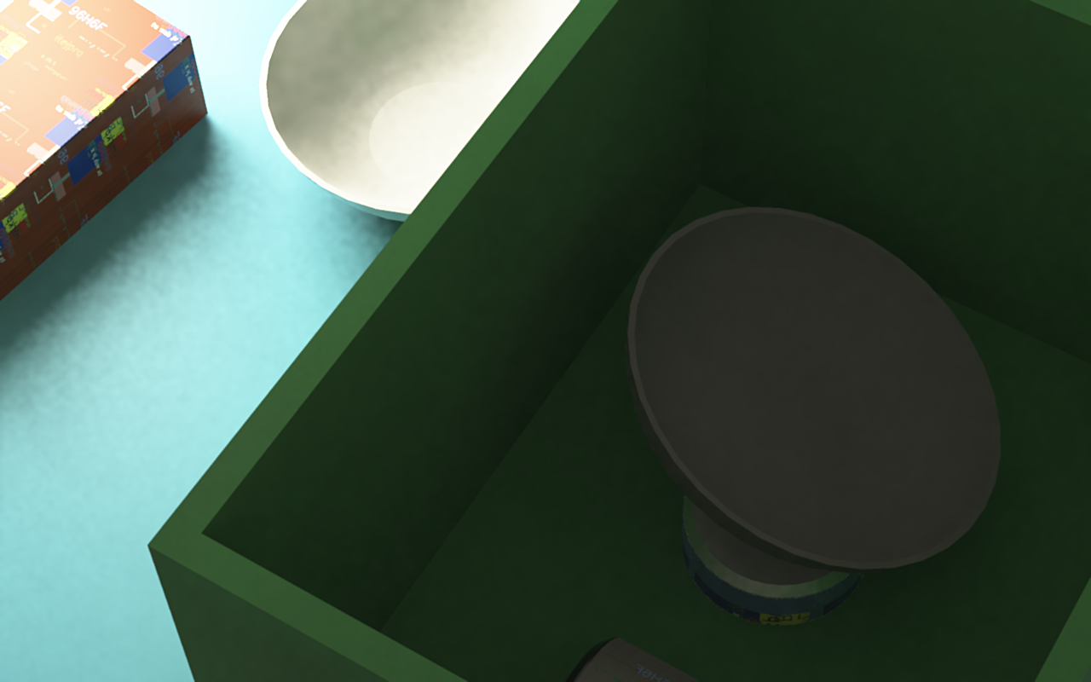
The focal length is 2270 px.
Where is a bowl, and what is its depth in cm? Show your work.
Position in the image: (811, 391)
Edge pixels: (654, 254), (966, 532)
Apparent size = sqrt((966 - 654)^2 + (532 - 254)^2) = 418 px
Actual size: about 17.7 cm
Depth = focal length * actual size / apparent size = 2270 * 17.7 / 418 = 96.1 cm
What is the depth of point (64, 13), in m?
1.14
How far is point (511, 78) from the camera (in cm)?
118.3
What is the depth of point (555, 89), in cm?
91.1
